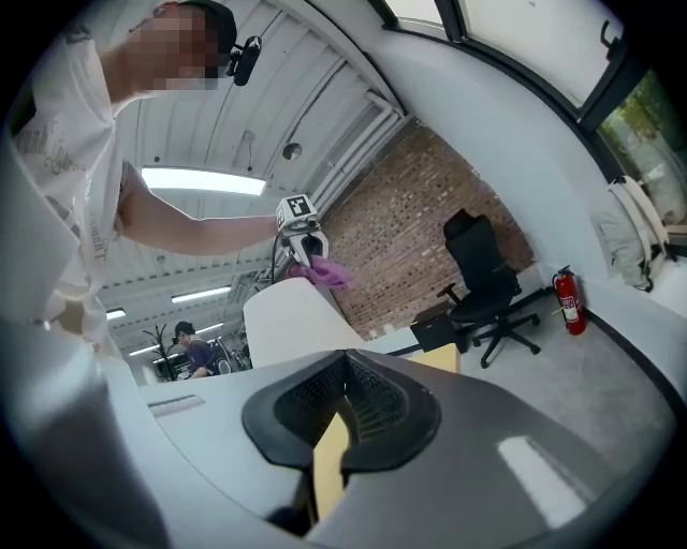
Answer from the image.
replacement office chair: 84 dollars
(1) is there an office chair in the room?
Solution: yes, a black one
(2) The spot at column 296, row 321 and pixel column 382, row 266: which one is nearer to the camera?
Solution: the spot at column 296, row 321
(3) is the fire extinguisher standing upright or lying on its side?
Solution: the fire extinguisher is standing upright on the floor.
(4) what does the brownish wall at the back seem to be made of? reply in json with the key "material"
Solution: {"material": "brick"}
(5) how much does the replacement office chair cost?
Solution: the replacement office chair costs 84 dollars.
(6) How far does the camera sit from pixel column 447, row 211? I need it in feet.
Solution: about 5.2 feet
